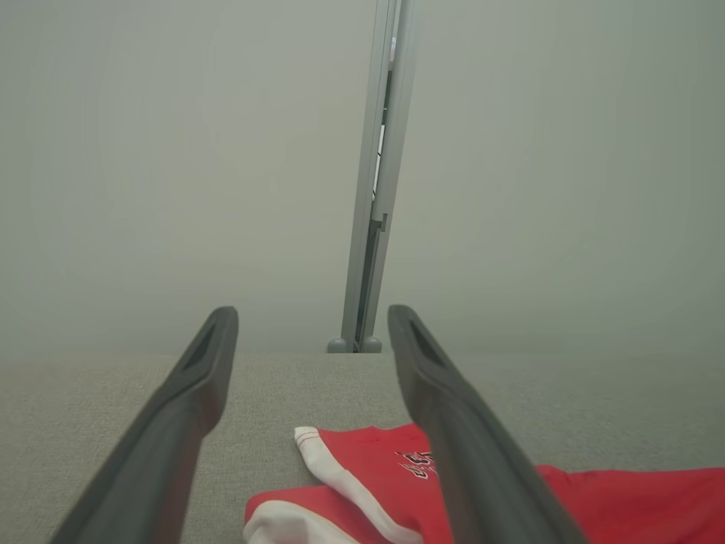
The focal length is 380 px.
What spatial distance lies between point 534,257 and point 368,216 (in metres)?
0.360

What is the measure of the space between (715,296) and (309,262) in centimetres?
94.4

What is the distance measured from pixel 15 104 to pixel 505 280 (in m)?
0.936

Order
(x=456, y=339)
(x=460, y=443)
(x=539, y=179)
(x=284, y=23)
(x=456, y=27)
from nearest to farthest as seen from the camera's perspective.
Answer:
(x=460, y=443), (x=284, y=23), (x=456, y=27), (x=539, y=179), (x=456, y=339)

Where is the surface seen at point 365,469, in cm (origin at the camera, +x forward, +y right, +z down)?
(24.4, 0.2, 13.0)

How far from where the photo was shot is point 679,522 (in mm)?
240

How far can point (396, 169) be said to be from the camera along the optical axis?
704 millimetres

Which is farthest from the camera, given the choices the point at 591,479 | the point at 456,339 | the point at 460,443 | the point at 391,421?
the point at 456,339

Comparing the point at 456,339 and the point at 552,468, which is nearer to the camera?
the point at 552,468

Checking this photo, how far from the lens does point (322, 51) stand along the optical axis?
0.609m

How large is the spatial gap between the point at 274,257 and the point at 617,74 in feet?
2.287

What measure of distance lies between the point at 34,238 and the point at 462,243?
79.5 centimetres

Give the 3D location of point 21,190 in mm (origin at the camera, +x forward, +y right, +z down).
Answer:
(571, -577, -142)

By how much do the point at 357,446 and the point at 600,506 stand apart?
0.165 metres

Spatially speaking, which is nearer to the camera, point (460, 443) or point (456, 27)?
point (460, 443)

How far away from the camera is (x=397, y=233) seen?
2.446 ft

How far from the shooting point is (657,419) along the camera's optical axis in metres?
0.415

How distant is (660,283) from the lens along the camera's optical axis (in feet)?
2.920

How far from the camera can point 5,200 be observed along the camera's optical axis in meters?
0.570

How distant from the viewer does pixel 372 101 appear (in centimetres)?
65.3

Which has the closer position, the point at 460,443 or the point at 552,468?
the point at 460,443

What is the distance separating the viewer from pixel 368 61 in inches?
24.81

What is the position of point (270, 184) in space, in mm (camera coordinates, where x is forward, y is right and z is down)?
(658, -162, -154)
